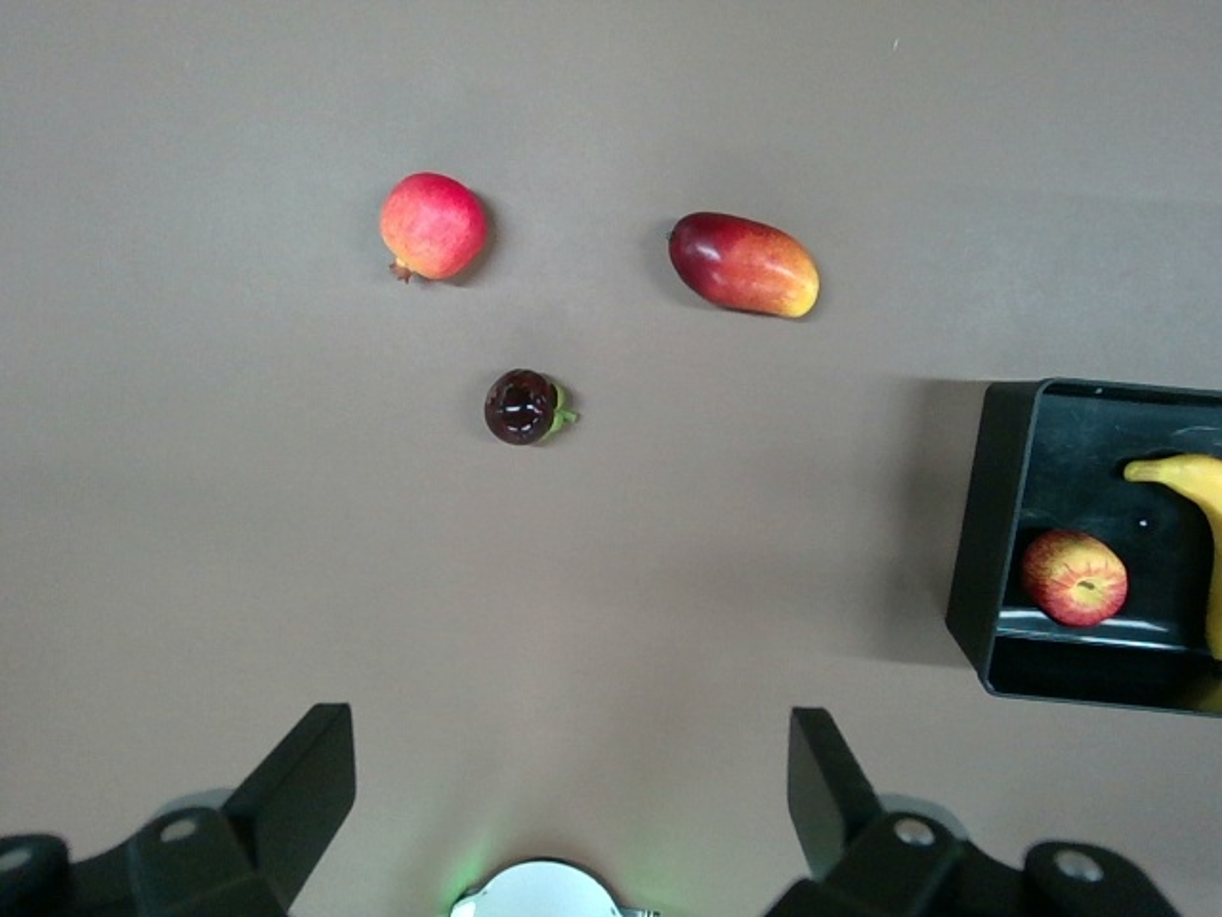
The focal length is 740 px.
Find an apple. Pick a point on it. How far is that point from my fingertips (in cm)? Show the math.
Where the fingertips would meet: pixel (570, 746), depth ≈ 16.4 cm
Apple: pixel (1075, 577), depth ≈ 57.4 cm
Forward = object depth - fingertip depth = 57.4 - 16.4 = 41.0 cm
Right of the fingertips ≈ 36.9 cm
Down from the fingertips ≈ 2.5 cm
Distance = √(forward² + right² + down²) = √(41.0² + 36.9² + 2.5²) = 55.2 cm
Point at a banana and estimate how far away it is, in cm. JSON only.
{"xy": [1194, 476], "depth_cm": 59.3}
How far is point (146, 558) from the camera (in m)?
0.69
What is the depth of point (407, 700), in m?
0.70
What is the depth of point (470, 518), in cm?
66.1
